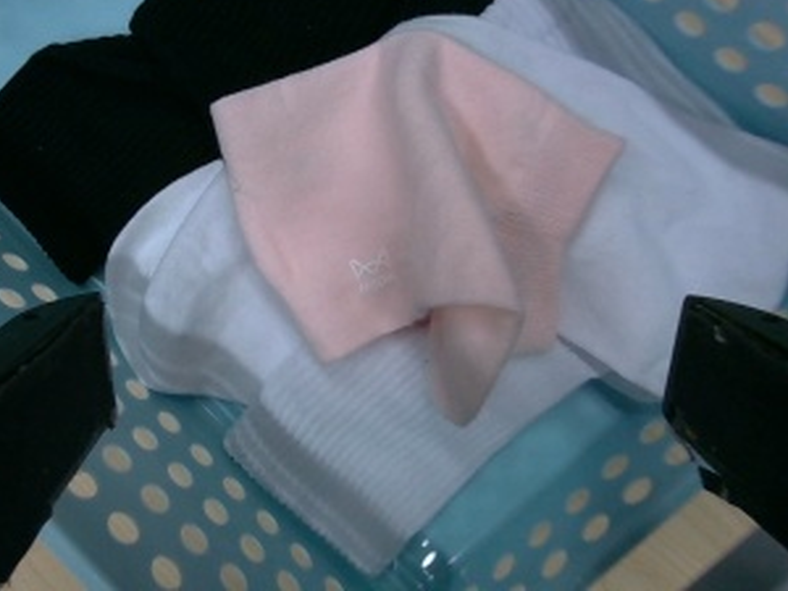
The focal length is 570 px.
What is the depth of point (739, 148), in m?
0.16
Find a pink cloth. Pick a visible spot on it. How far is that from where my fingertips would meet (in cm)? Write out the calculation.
Where the fingertips would meet: at (383, 308), depth ≈ 11.2 cm
Pink cloth: at (418, 172), depth ≈ 14.2 cm
Forward = object depth − fingertip depth = 14.2 − 11.2 = 3.0 cm
Right of the fingertips ≈ 1.1 cm
Down from the fingertips ≈ -3.2 cm
Total distance = √(forward² + right² + down²) = √(3.0² + 1.1² + (-3.2)²) = 4.5 cm
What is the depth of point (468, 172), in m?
0.14
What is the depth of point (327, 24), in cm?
18.3
